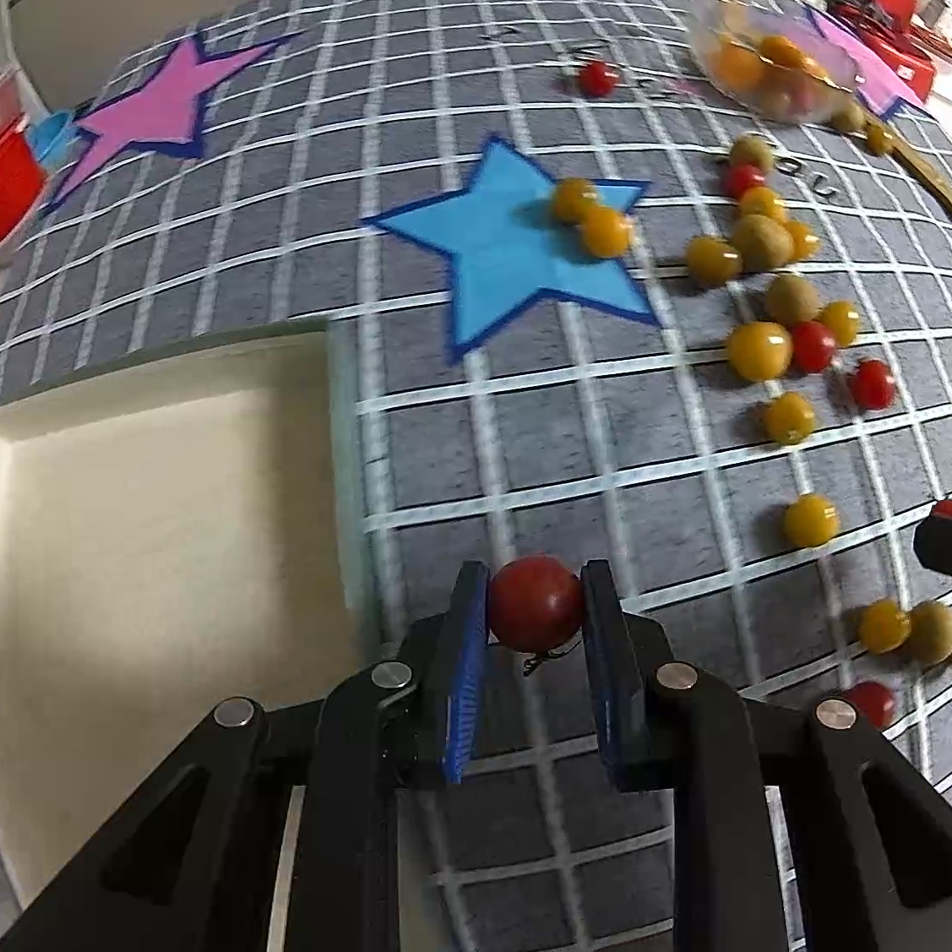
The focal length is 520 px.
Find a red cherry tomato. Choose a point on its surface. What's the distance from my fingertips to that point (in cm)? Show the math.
Where the fingertips would meet: at (534, 576), depth ≈ 13.1 cm
Red cherry tomato: at (532, 595), depth ≈ 10.6 cm
Forward = object depth − fingertip depth = 10.6 − 13.1 = -2.5 cm
Right of the fingertips ≈ 0.0 cm
Down from the fingertips ≈ -0.2 cm
Total distance = √(forward² + right² + down²) = √((-2.5)² + 0.0² + (-0.2)²) = 2.5 cm
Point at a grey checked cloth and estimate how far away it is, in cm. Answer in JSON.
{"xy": [589, 434], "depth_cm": 18.3}
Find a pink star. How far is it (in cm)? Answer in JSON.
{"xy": [161, 114], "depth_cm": 24.4}
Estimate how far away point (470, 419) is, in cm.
18.2
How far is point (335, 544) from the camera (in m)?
0.161
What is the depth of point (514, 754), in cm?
14.4
